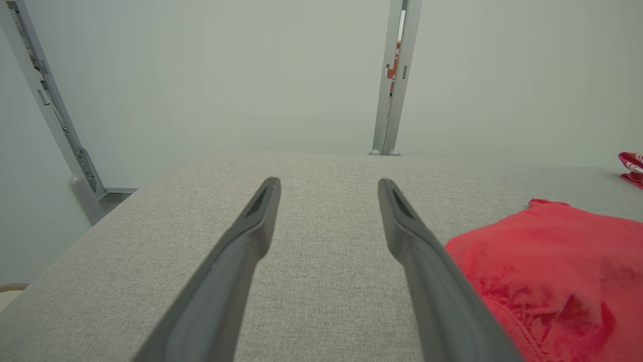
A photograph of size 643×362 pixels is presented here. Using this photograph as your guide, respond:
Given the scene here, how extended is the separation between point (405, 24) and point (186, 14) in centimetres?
56.7

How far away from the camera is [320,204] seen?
31.9 cm

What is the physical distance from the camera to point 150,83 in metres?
0.69

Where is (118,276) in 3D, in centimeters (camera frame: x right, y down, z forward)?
(-19.7, 10.1, 22.9)

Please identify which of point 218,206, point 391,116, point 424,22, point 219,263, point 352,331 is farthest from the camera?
point 391,116

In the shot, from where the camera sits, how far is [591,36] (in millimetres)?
626

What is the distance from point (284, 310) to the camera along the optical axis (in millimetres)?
202

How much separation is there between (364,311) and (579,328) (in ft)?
0.47

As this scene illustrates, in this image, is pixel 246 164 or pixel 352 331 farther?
pixel 246 164

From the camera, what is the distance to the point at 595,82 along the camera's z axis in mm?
683

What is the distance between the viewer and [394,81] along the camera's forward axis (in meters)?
0.70

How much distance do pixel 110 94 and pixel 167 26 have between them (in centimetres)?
28.0

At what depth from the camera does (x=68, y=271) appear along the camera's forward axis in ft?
0.79

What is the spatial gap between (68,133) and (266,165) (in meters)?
0.81

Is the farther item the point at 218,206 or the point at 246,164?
the point at 246,164

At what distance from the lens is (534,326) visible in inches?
5.74

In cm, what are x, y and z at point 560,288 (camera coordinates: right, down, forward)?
(14.8, 7.2, 14.5)

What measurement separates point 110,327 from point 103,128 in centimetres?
81.5

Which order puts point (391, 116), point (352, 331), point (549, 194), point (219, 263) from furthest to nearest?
point (391, 116), point (549, 194), point (352, 331), point (219, 263)

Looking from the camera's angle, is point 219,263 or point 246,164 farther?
point 246,164

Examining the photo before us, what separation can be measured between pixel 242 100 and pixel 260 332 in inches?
25.96

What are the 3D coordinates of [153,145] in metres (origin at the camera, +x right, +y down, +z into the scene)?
(-0.547, -0.089, 0.785)

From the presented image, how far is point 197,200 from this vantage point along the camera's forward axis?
331mm
